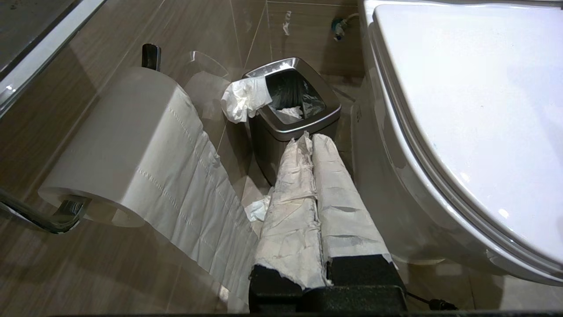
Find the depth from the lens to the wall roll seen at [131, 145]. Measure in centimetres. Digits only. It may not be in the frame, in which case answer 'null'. 19.3
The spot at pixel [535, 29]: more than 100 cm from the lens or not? no
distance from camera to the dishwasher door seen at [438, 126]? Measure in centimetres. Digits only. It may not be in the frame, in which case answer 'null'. null
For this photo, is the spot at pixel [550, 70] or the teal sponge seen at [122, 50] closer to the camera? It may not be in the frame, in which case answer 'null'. null
